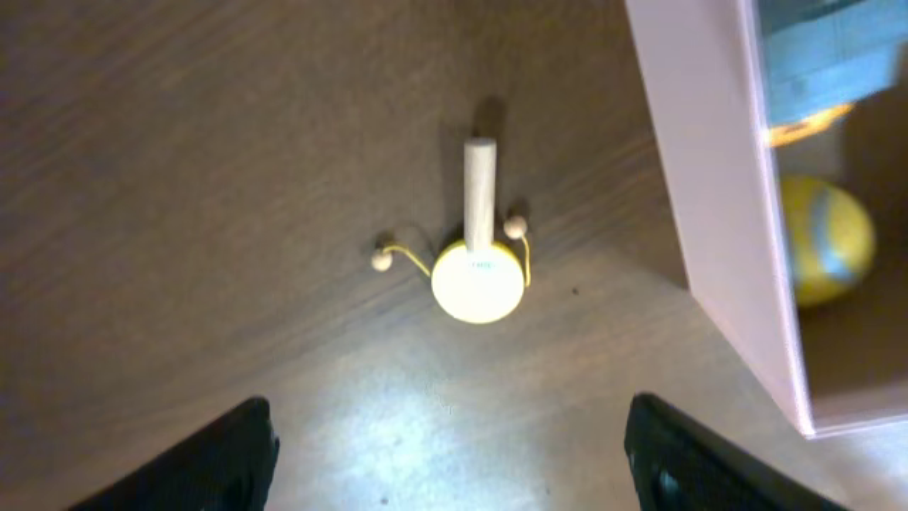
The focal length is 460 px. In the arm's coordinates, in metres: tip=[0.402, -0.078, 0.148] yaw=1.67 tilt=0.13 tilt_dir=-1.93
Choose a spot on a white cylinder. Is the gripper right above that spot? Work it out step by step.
White cylinder: at (480, 146)
Where the gripper would land: (488, 211)
Error right in the picture: about -0.005 m
Error up in the picture: about 0.032 m
Picture right, in the arm's axes = (cos(yaw), sin(yaw)) = (cos(1.67), sin(1.67)) = (-0.099, 0.995)
Picture up, in the arm's axes = (-sin(yaw), cos(yaw)) = (-0.995, -0.099)
Move = error right * picture right + error up * picture up = -0.005 * (-0.099, 0.995) + 0.032 * (-0.995, -0.099) = (-0.031, -0.008) m
Goal = tip + move = (0.402, -0.078) + (-0.031, -0.008) = (0.371, -0.086) m
Length of the move = sqrt((-0.031)^2 + (-0.008)^2) = 0.032 m
Lined up (within 0.02 m)? 0.032 >= 0.02, so no
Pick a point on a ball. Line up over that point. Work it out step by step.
Ball: at (830, 242)
Where the gripper would land: (488, 211)
Error right in the picture: about 0.135 m
Error up in the picture: about 0.006 m (measured parallel to the ground, though from here the point appears below the landing spot)
Picture right, in the arm's axes = (cos(yaw), sin(yaw)) = (cos(1.67), sin(1.67)) = (-0.099, 0.995)
Picture up, in the arm's axes = (-sin(yaw), cos(yaw)) = (-0.995, -0.099)
Move = error right * picture right + error up * picture up = 0.135 * (-0.099, 0.995) + 0.006 * (-0.995, -0.099) = (-0.019, 0.134) m
Goal = tip + move = (0.402, -0.078) + (-0.019, 0.134) = (0.383, 0.056) m
Length of the move = sqrt((-0.019)^2 + 0.134^2) = 0.135 m
Lined up already (within 0.02 m)? 0.135 >= 0.02, so no
